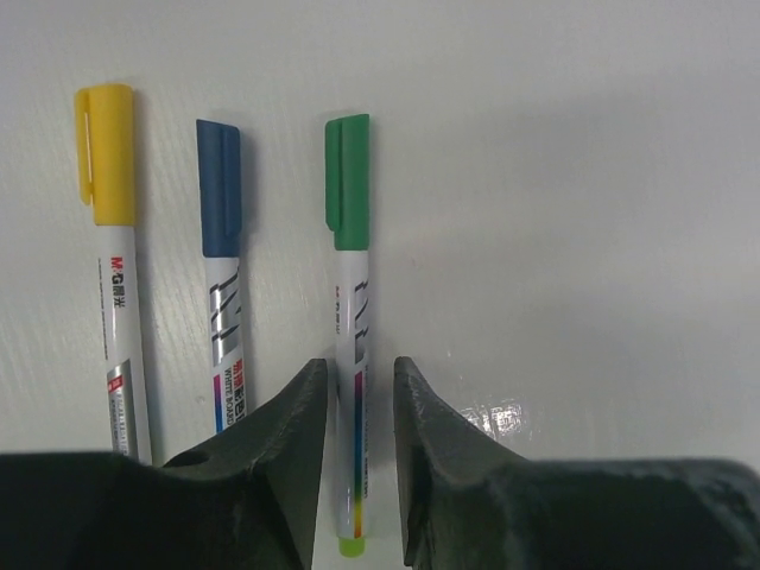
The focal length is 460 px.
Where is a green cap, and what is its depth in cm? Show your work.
Pixel: (347, 135)
Endpoints: (347, 116), (347, 249)
Size in the image = 249 − 116 = 133 px
True size ≈ 3.9 cm
Distance from the camera = focal length × true size / size in the image = 460 × 3.9 / 133 = 13.5 cm
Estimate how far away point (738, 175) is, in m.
0.154
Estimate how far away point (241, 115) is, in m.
0.142
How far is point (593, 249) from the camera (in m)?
0.153
